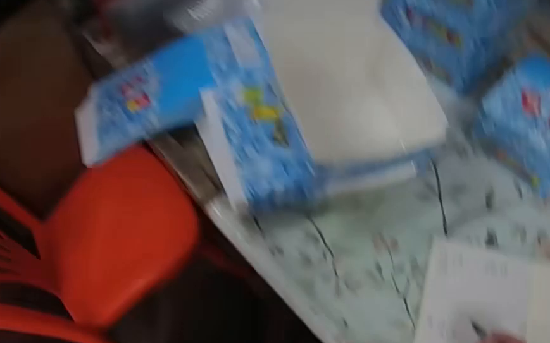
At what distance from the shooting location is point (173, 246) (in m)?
0.718

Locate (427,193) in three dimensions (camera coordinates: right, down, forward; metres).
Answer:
(0.208, 0.026, 0.507)

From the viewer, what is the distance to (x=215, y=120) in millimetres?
543

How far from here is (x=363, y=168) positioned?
0.410m

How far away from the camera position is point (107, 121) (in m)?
0.584

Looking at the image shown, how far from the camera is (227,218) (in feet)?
1.711

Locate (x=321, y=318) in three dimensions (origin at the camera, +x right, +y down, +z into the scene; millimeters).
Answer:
(53, 172, 434)

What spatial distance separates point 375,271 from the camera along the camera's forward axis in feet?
1.516

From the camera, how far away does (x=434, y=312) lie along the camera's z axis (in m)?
0.416

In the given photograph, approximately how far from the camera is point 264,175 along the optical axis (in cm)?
49.2

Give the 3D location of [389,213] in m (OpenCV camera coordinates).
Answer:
(0.152, 0.054, 0.500)

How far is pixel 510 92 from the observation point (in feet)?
1.605
